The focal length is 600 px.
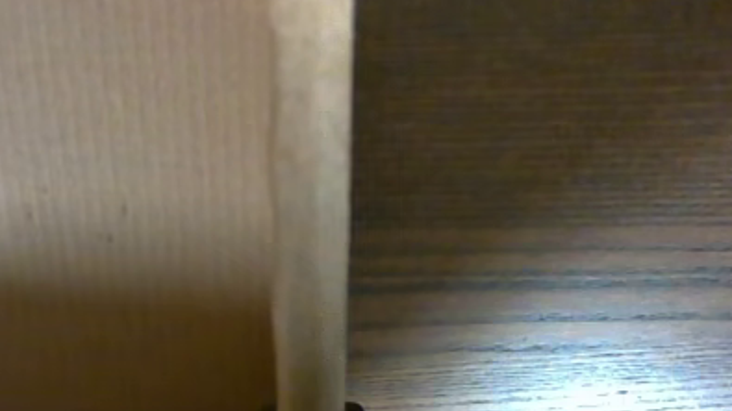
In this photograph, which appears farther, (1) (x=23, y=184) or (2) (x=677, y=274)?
(2) (x=677, y=274)

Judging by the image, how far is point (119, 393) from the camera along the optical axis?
165 mm

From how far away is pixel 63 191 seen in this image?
0.502ft

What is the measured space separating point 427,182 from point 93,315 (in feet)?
0.323

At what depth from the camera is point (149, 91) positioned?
15.2 centimetres

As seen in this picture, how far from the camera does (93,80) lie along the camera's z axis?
0.149 metres

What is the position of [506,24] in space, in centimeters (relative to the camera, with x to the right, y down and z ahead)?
(3.5, -4.6, 15.8)

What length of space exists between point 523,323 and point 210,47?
0.373 feet

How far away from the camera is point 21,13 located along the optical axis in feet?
0.471

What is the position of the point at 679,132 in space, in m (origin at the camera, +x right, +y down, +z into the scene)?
(0.084, -0.020, 0.169)

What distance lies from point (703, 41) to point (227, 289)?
143 mm

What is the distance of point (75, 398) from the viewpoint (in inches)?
6.46

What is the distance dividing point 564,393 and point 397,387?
0.049 metres

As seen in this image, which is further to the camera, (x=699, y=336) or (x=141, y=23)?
(x=699, y=336)

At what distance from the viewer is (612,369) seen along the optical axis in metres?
0.180

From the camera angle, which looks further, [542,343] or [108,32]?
[542,343]

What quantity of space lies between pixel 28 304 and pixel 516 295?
13.5 cm

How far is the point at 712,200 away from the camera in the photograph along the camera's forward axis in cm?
17.5

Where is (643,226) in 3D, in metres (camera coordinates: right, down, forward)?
(0.077, 0.006, 0.173)

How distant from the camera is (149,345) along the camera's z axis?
0.164 m

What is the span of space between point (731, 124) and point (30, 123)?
186mm
